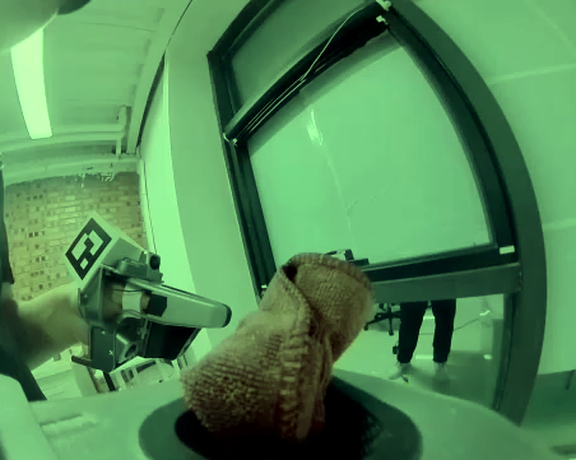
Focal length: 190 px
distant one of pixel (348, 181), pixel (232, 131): pixel (232, 131)
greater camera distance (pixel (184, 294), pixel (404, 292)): pixel (404, 292)
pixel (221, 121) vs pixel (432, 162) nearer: pixel (432, 162)
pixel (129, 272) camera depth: 7 in
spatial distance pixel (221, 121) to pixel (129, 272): 44 in
